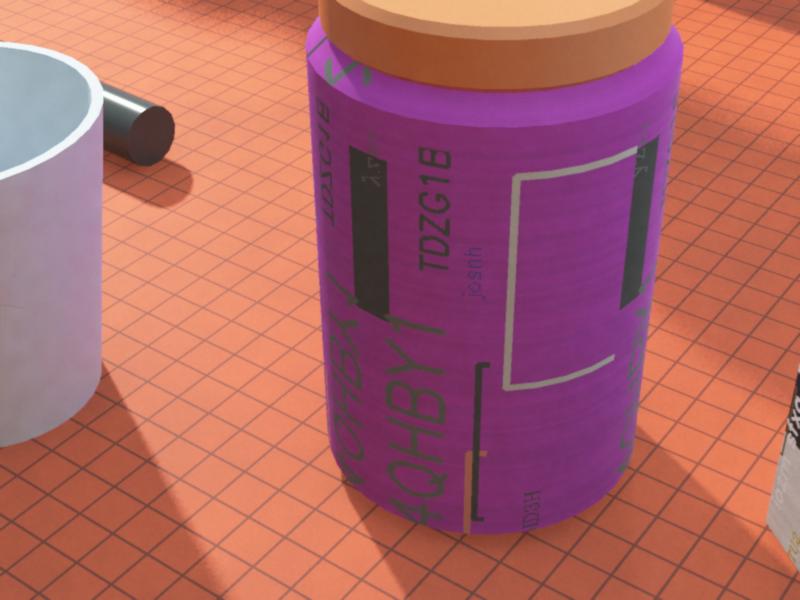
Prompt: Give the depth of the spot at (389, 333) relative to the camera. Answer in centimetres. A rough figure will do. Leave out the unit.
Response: 31

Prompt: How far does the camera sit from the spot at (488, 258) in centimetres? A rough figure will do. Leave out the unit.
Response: 29

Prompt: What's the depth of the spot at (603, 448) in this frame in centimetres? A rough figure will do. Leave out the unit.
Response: 34

